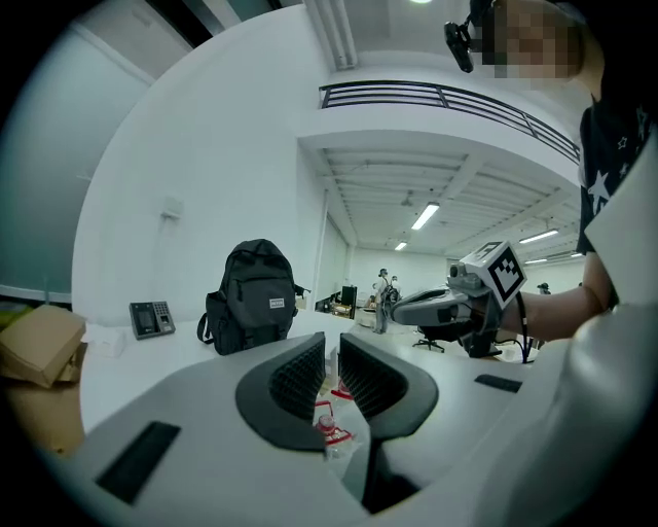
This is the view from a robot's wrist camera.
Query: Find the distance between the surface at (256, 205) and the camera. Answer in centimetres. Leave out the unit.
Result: 102.3
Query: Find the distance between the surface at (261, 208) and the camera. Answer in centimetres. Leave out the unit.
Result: 108.2
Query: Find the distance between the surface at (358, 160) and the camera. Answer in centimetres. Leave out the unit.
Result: 195.3
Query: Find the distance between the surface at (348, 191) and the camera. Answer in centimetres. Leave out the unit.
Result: 289.4
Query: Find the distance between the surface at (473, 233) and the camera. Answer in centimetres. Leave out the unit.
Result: 350.5
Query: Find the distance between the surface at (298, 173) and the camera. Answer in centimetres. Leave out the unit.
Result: 154.8
